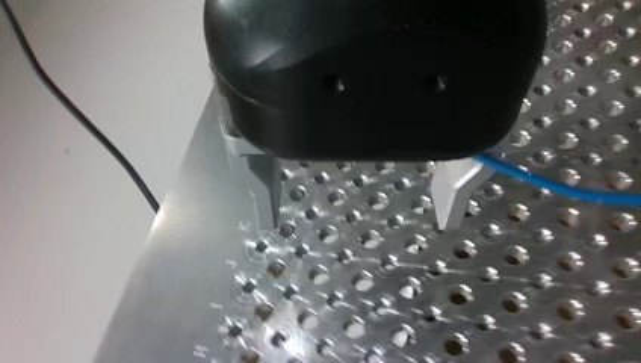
Question: Please compute the straight-line distance between point (189,239) and point (614,331). I need it in centimeters.
Answer: 18.5

Question: Depth estimate for point (331,333), please. I need it in centimeters.
Answer: 19.1

Question: Say the depth of point (610,132). I need it in centimeters.
Answer: 20.9

Question: Work out whether point (197,223) or point (213,100) is the more distant one.
Answer: point (213,100)

